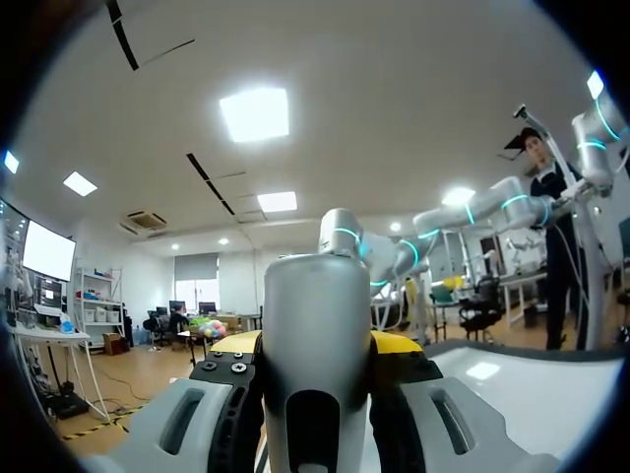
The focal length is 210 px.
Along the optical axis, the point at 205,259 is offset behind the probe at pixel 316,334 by 15 feet.
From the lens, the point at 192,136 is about 5 feet away.
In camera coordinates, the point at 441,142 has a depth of 7 feet.
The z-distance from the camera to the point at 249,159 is 7 feet.
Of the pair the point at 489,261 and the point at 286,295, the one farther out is the point at 489,261.
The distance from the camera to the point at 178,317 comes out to 12 feet.
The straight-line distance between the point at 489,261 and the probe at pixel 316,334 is 19 feet.
